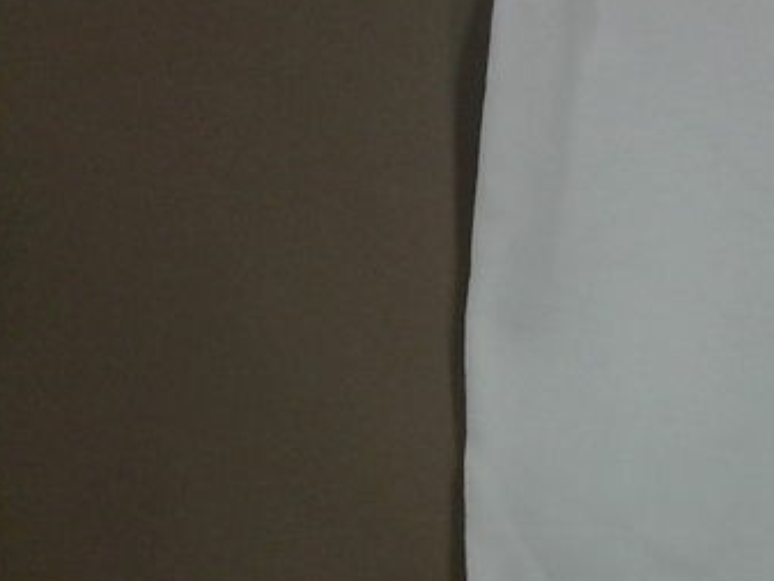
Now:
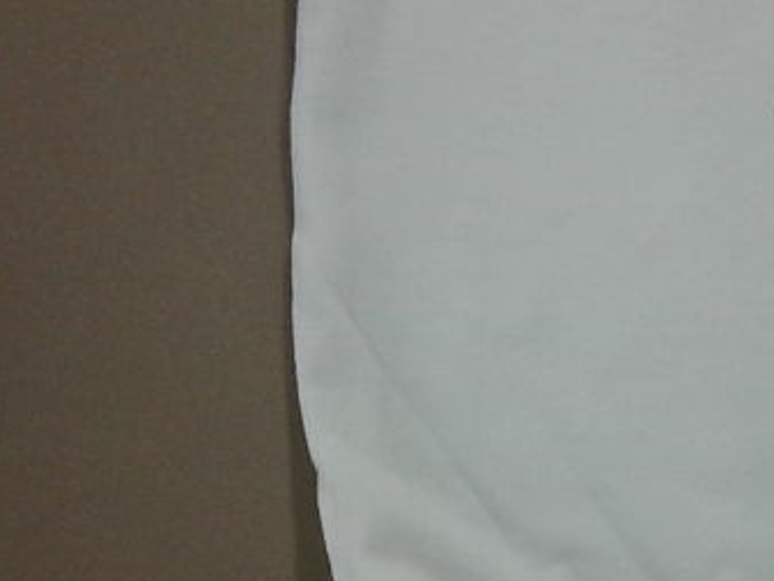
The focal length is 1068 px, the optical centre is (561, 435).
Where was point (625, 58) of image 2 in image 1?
out of view
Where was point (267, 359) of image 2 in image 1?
out of view
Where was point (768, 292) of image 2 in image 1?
out of view
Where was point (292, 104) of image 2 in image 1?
[473, 312]
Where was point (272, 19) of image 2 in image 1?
[452, 220]
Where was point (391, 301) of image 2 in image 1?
[573, 526]
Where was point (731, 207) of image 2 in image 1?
out of view
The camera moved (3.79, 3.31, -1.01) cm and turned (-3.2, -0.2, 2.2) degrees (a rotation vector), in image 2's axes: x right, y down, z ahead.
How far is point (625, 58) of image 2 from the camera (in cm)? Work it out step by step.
In image 1: out of view, so can't triangulate
Depth by eye ≈ 23.6 cm
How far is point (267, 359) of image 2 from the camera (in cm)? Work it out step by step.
In image 1: out of view, so can't triangulate
Depth by eye ≈ 21.3 cm
